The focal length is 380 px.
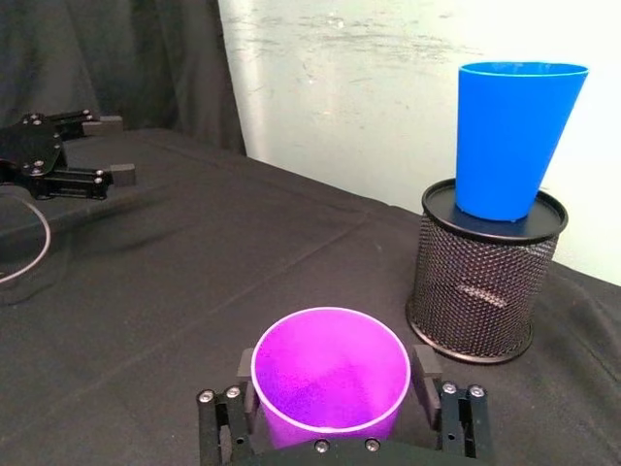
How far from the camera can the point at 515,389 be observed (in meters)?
0.234

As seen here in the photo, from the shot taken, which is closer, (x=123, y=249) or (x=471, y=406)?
(x=471, y=406)

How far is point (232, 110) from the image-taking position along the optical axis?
0.956m

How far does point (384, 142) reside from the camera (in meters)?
0.780

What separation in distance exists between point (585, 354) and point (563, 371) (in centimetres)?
2.4

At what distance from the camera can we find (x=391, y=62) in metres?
0.701

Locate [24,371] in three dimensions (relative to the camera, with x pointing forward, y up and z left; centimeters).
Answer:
(25.9, -9.4, 19.5)

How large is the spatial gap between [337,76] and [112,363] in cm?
70.7

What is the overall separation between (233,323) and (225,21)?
0.926 metres

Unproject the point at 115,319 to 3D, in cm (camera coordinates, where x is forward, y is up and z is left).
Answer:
(29.9, -6.8, 15.3)

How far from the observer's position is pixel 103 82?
764mm

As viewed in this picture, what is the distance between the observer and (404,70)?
0.691 metres

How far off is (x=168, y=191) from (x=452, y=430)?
1.566 ft

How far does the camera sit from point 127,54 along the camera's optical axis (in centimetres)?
78.8

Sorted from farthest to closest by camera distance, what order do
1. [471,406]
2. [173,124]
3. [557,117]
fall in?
[173,124], [557,117], [471,406]

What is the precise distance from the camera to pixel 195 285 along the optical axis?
0.334 metres

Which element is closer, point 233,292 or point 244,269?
point 233,292

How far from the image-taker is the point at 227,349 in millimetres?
271

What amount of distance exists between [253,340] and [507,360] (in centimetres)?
17.3

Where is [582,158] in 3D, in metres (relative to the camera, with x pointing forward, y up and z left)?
(0.554, 0.110, -0.399)

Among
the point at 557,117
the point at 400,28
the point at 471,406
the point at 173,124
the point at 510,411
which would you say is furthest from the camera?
the point at 173,124

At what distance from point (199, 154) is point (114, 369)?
0.455m

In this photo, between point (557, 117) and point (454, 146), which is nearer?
point (557, 117)
